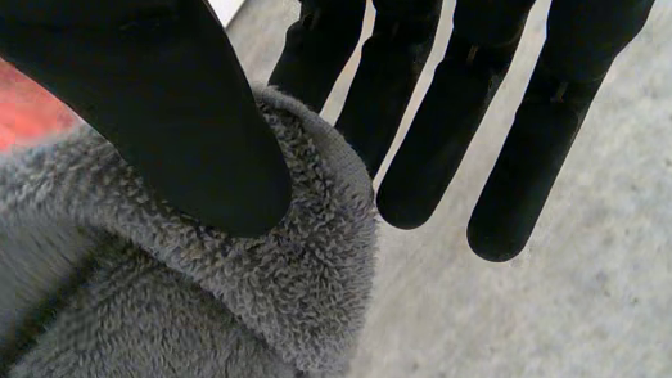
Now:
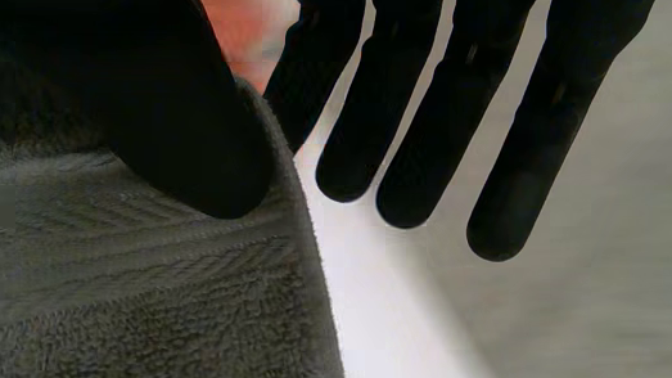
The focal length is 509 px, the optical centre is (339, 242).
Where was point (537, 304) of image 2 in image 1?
[355, 356]
